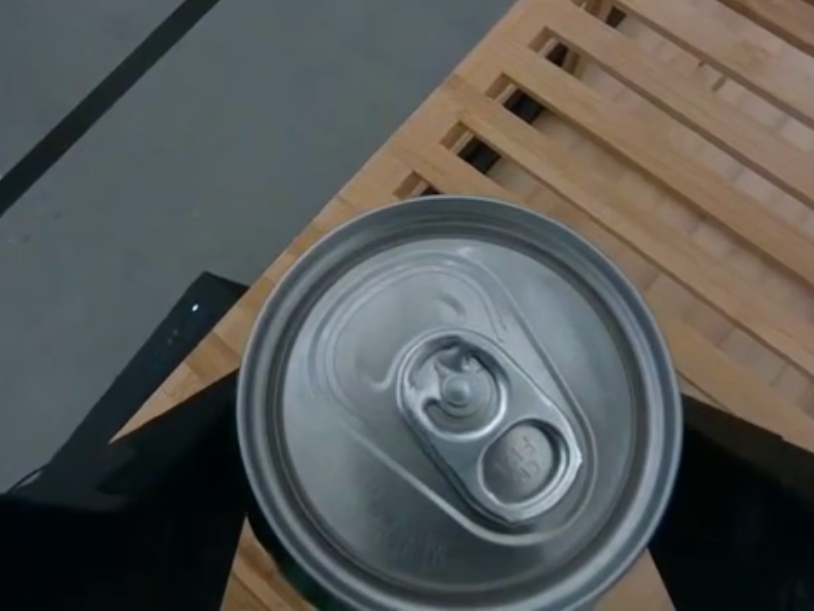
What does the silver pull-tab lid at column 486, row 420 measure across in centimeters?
1.5cm.
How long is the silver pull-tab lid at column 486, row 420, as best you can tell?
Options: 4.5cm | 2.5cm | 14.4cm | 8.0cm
2.5cm
